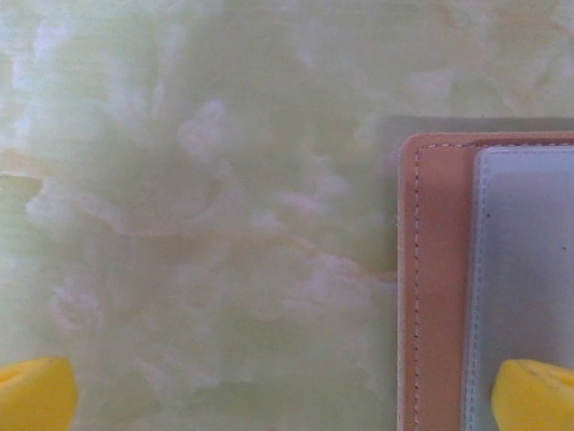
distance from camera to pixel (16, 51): 10 cm
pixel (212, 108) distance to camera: 10 cm
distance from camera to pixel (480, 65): 10 cm
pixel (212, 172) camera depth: 10 cm
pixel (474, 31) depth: 10 cm
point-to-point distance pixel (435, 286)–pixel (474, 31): 6 cm
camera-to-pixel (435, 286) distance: 9 cm
